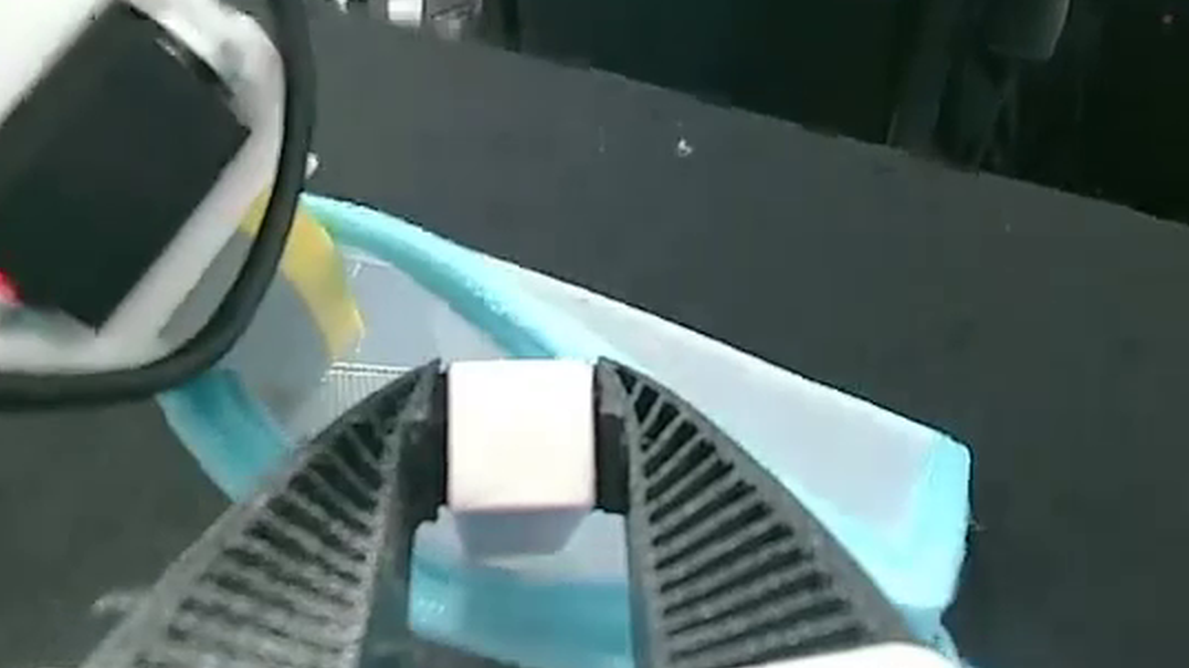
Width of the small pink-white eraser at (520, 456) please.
1.7 centimetres.
